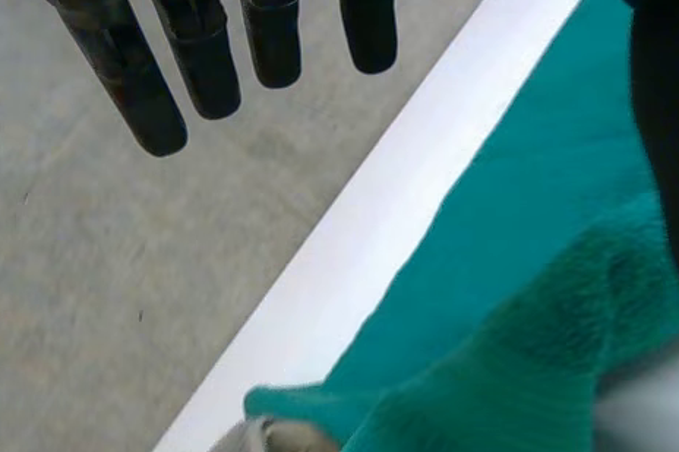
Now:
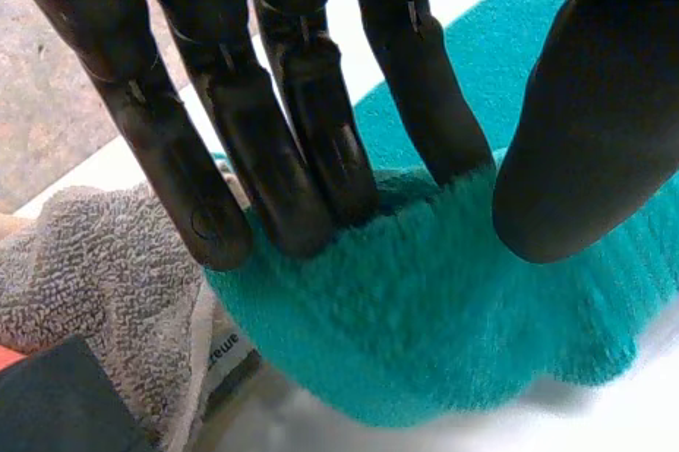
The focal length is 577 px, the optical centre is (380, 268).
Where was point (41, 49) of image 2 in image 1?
[140, 316]
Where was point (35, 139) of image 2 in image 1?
[152, 389]
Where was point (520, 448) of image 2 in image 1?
out of view
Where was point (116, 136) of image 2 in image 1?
[214, 364]
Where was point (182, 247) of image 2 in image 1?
out of view
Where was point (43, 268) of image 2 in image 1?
out of view
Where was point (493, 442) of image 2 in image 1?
out of view
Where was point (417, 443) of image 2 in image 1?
out of view
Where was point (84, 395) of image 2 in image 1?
out of view
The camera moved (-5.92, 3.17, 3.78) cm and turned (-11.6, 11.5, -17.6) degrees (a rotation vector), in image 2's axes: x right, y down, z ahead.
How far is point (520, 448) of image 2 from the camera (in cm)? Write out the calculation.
Match in image 1: out of view, so can't triangulate
Estimated depth: about 18.2 cm
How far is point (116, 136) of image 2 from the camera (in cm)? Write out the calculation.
Match in image 1: (214, 364)
Lens distortion: small
Corrected for the turn = (214, 364) rotated by (11.6, -11.5, 17.6) degrees = (76, 173)
Disparity in x = 76 - 116 = -40 px
Pixels from centre = 76 - 380 = -304 px
Depth = (focal length * move right - pixels from centre * move ahead) / disparity = (577 * (-5.92) - (-304) * 3.78) / (-40) = (-3415.84 - (-1149.12)) / (-40) = -2266.72 / (-40) = 56.7 cm
